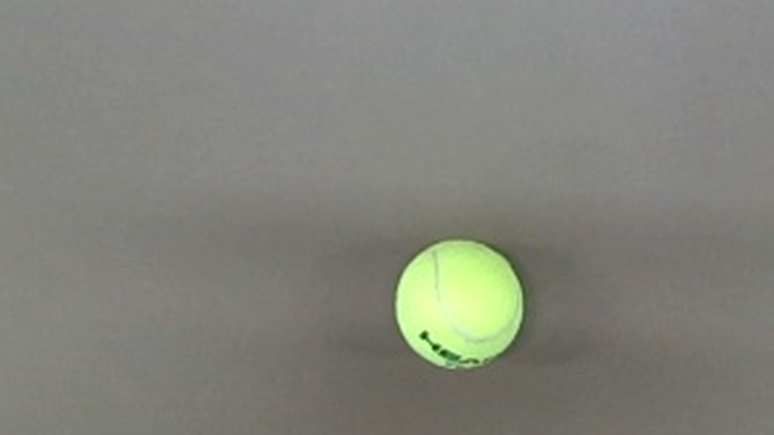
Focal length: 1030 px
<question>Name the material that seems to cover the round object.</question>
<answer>Fuzzy felt</answer>
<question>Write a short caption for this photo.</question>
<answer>Tennis ball on a plain grey surface</answer>
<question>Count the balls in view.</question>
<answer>There is one ball.</answer>
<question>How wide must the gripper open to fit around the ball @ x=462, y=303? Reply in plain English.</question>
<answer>Around 67 millimeters, I'd say.</answer>
